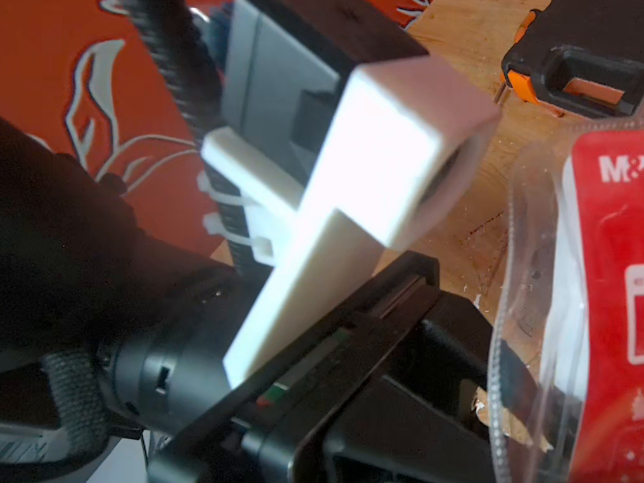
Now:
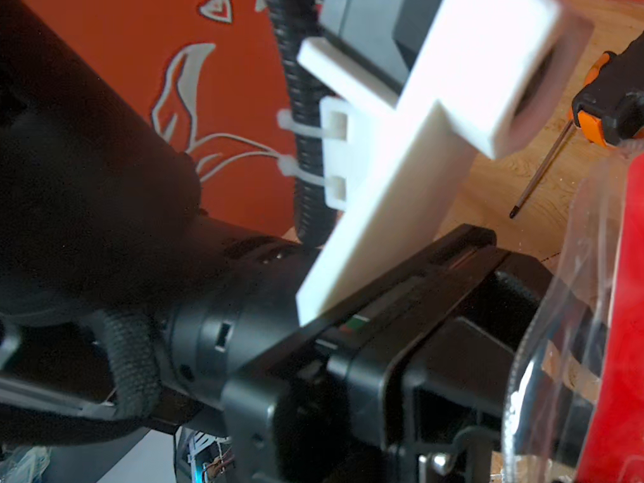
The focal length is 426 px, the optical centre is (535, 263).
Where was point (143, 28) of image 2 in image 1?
[39, 30]
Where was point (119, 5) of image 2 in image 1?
[8, 7]
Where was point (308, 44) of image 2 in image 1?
moved
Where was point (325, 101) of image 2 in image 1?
moved
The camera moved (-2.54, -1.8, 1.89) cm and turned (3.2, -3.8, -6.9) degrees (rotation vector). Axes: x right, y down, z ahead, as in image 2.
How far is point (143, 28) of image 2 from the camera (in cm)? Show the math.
In image 1: (39, 30)
Lens distortion: small, but non-square pixels can throw off triangulation
Estimated depth ≈ 54.4 cm
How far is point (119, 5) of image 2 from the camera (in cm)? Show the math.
In image 1: (8, 7)
Lens distortion: small, but non-square pixels can throw off triangulation
Estimated depth ≈ 52.4 cm
